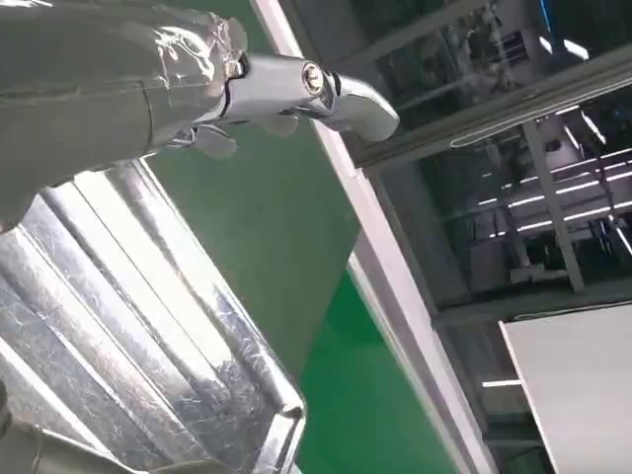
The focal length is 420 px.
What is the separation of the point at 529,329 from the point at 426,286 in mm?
695

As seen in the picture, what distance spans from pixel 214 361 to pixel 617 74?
249.9cm

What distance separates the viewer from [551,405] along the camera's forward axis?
9.499 feet

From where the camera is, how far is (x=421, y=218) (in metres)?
2.89

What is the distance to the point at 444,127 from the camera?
8.267ft

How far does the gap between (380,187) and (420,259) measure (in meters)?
0.59

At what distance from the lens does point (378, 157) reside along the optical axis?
9.065 feet

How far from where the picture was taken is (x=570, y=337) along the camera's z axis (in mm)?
2657

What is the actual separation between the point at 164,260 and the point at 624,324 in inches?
115.83

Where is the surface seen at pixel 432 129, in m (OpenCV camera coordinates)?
(0.677, -0.631, 2.549)

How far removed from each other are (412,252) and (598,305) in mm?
1105

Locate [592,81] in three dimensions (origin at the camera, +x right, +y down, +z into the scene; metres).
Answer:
(1.347, -0.763, 2.165)

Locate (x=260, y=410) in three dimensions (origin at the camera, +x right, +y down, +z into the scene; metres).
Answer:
(-0.045, 0.139, 0.335)

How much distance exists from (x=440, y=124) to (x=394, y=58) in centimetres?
46.6

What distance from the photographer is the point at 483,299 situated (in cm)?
303.2

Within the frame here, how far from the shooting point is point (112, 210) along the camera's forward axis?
272mm

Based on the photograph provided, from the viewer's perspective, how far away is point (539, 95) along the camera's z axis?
89.42 inches

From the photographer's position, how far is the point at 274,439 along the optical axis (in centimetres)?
32.9
